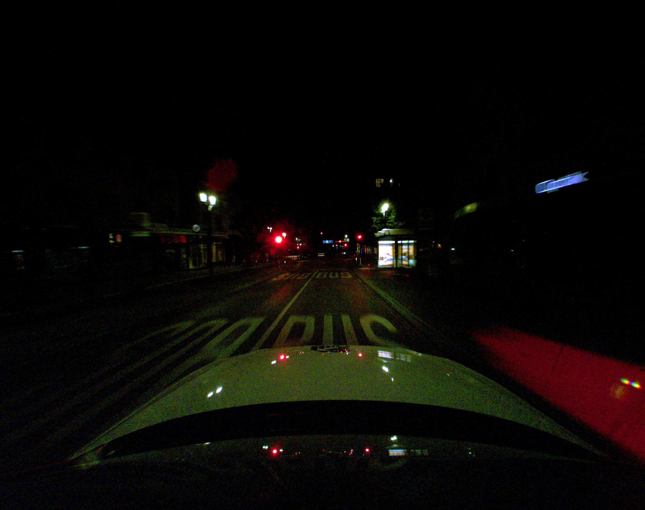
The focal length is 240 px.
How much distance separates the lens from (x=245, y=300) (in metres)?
8.24

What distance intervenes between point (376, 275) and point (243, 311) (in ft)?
28.6

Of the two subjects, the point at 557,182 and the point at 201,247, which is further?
the point at 201,247

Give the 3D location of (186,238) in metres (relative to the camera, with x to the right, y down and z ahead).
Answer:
(-11.97, -1.23, 20.57)

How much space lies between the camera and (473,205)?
36.3 feet

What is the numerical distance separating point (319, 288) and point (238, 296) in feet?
10.8

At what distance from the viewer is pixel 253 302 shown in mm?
7582

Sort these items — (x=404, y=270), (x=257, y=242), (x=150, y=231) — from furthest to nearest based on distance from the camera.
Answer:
(x=257, y=242) > (x=404, y=270) > (x=150, y=231)

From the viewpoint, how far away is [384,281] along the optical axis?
1107cm

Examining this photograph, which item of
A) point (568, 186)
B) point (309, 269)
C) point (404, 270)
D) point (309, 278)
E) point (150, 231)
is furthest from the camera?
point (309, 269)

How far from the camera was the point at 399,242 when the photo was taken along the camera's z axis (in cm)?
1817

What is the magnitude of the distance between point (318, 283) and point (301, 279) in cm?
268

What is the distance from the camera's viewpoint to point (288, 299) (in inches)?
317

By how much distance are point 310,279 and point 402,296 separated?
288 inches

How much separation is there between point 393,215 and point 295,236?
35.0 meters

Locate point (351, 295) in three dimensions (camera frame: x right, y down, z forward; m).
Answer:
(0.87, 1.45, 8.44)

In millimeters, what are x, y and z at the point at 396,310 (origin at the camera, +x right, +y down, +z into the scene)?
(1820, 1464, 6299)

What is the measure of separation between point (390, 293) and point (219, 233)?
21287 millimetres

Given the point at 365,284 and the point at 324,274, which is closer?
the point at 365,284

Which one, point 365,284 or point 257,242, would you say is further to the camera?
point 257,242

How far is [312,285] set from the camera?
11.4 m

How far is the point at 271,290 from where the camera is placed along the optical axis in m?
10.0

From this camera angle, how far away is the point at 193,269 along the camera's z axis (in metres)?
21.3
